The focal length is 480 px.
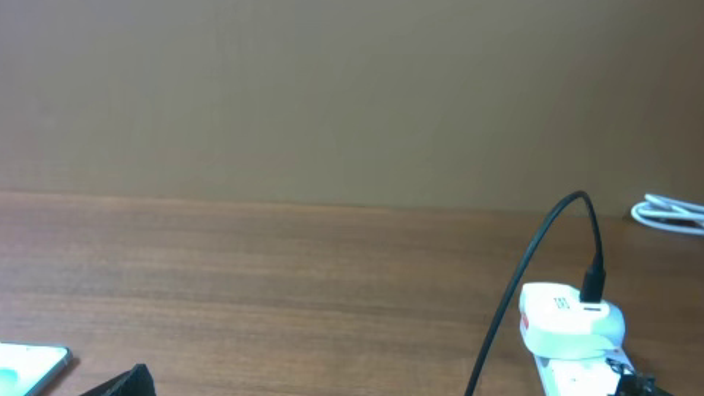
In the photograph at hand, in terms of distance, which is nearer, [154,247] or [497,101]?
[154,247]

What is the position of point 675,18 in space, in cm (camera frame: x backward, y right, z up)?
(-51.4, 36.3, 20.2)

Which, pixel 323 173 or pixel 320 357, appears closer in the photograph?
pixel 320 357

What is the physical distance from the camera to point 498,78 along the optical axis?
0.56 meters

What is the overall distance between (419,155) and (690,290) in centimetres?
33.3

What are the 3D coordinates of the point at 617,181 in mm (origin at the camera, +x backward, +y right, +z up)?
(-595, 346, 21)

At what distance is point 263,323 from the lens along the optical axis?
0.41m

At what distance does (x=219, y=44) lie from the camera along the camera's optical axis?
0.58 m

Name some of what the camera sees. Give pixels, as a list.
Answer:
- cable (482, 355)

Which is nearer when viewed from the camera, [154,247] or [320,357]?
[320,357]

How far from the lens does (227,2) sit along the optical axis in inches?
22.10

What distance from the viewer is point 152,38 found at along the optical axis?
0.59m

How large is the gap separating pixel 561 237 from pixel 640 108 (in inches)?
7.27

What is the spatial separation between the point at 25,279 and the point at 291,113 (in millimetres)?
331

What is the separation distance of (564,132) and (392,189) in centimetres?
22.9

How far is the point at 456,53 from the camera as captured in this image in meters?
0.56

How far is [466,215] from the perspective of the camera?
0.61 m

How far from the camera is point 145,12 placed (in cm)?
57.6
